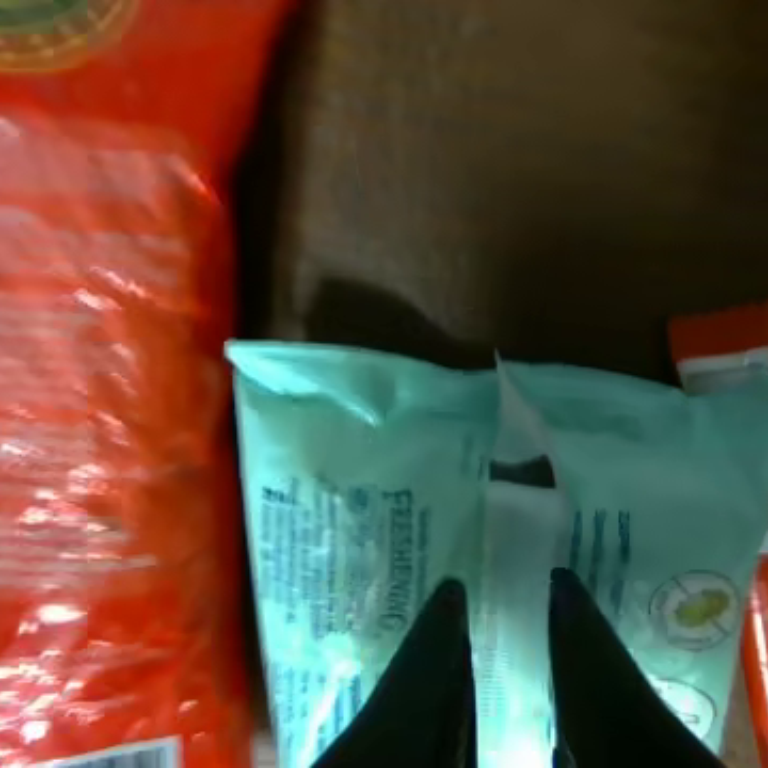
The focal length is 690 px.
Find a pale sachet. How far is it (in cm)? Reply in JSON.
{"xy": [348, 532], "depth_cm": 9.7}
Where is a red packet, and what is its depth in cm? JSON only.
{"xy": [7, 321], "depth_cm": 8.9}
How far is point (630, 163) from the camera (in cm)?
11.3
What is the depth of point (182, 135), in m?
0.092
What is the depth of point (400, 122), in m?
0.113
